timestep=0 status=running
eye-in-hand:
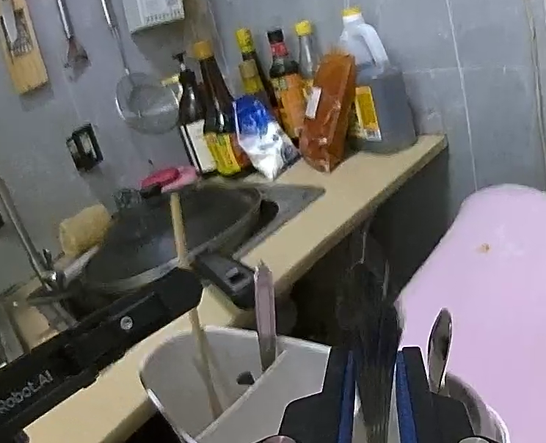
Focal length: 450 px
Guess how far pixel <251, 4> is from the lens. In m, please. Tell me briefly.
Depth: 0.884 meters.
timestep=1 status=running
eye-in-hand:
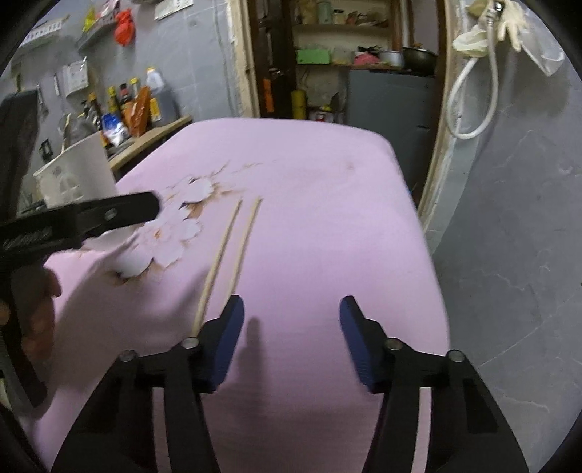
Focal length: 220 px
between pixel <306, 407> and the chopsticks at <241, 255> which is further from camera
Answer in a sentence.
I think the chopsticks at <241, 255>.
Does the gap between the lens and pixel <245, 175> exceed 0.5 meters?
no
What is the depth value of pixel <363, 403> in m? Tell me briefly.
About 0.094 meters from the camera.
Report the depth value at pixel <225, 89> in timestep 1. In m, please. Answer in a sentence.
It's roughly 0.618 meters from the lens.
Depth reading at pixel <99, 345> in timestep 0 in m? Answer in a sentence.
The camera is 0.141 meters from pixel <99, 345> in timestep 0.
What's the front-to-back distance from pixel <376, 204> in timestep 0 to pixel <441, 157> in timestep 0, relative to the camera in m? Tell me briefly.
Just about 0.159 meters.
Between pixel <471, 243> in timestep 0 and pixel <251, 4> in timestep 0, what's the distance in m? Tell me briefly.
Roughly 0.722 meters.
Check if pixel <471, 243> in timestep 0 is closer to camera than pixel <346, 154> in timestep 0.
yes
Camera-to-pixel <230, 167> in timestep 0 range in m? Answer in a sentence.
It's 0.834 meters away.
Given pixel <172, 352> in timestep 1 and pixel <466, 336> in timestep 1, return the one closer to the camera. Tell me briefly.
Pixel <172, 352> in timestep 1, by the look of it.
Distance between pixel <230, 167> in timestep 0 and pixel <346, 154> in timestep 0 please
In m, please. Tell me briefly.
0.215 meters or so.
